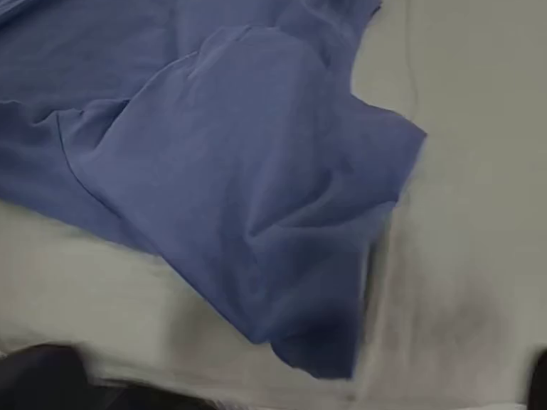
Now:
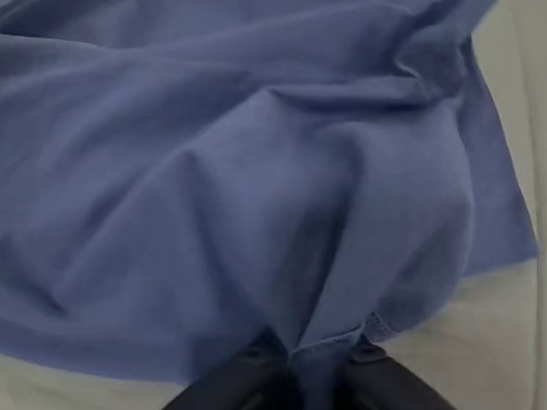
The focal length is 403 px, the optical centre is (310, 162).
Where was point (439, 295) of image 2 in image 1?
[354, 24]
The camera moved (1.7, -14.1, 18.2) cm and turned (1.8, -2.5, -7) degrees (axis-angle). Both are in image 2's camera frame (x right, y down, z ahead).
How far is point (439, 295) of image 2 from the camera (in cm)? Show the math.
Match in image 1: (354, 24)
Lens distortion: too large to triangulate
Depth ≈ 13.1 cm
